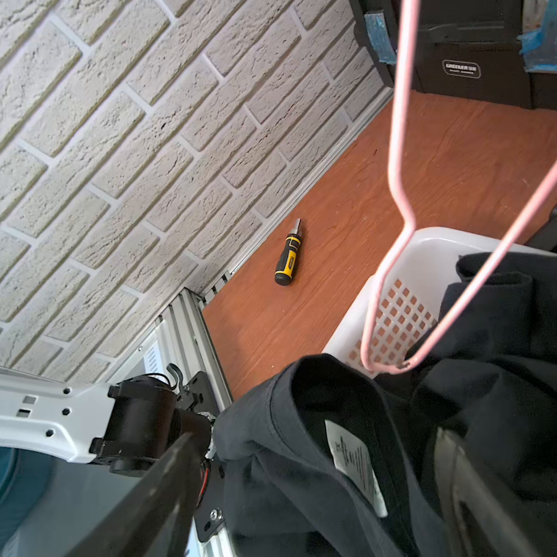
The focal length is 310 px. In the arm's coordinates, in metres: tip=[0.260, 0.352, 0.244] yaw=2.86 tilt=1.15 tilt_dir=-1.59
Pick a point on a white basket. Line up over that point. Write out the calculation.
White basket: pixel (423, 273)
Where the gripper would land: (409, 476)
Error right in the picture ≈ 0.016 m
Error up in the picture ≈ 0.153 m
Picture right, in the arm's axes = (cos(yaw), sin(yaw)) = (cos(2.86), sin(2.86)) = (-0.961, 0.278)
Picture up, in the arm's axes = (-sin(yaw), cos(yaw)) = (-0.278, -0.961)
Move = error right × picture right + error up × picture up = 0.016 × (-0.961, 0.278) + 0.153 × (-0.278, -0.961) = (-0.058, -0.143) m
New position = tip + move = (0.260, 0.352) + (-0.058, -0.143) = (0.202, 0.209) m
Length of the move = √((-0.058)² + (-0.143)²) = 0.154 m
Lined up before moving (within 0.02 m)? 0.154 ≥ 0.02, so no
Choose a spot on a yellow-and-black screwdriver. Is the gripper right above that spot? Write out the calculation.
Yellow-and-black screwdriver: pixel (287, 263)
Where the gripper would land: (409, 476)
Error right in the picture ≈ -0.189 m
Error up in the picture ≈ 0.279 m
Picture right, in the arm's axes = (cos(yaw), sin(yaw)) = (cos(2.86), sin(2.86)) = (-0.961, 0.278)
Picture up, in the arm's axes = (-sin(yaw), cos(yaw)) = (-0.278, -0.961)
Move = error right × picture right + error up × picture up = -0.189 × (-0.961, 0.278) + 0.279 × (-0.278, -0.961) = (0.104, -0.321) m
New position = tip + move = (0.260, 0.352) + (0.104, -0.321) = (0.364, 0.031) m
Length of the move = √(0.104² + (-0.321)²) = 0.337 m
Lined up (within 0.02 m)? 0.337 ≥ 0.02, so no
